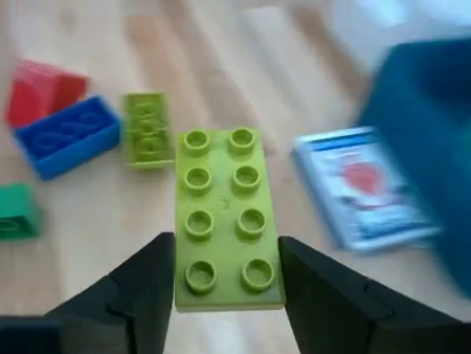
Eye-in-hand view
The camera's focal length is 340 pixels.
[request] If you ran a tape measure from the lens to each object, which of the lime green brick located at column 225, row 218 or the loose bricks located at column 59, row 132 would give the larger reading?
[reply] the loose bricks
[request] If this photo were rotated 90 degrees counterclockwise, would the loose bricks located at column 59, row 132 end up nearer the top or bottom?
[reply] bottom
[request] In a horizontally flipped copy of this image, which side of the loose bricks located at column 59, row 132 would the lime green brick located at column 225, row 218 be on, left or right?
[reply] left
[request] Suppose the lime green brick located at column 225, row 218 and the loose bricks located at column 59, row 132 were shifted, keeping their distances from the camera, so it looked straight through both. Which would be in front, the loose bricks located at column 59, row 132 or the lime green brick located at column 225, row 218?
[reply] the lime green brick
